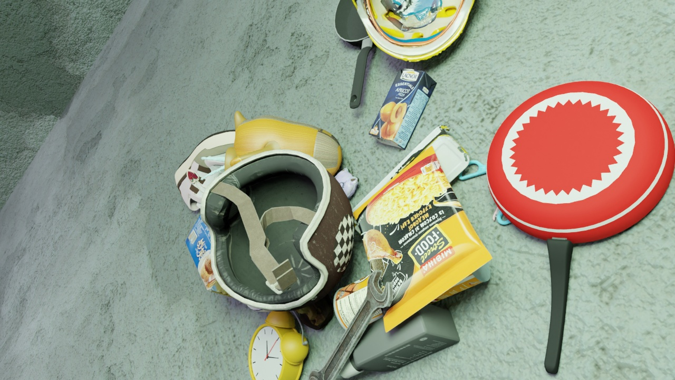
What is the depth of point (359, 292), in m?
0.64
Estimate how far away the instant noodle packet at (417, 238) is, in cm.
64.3
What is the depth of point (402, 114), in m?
0.81
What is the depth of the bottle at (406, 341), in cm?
66.0
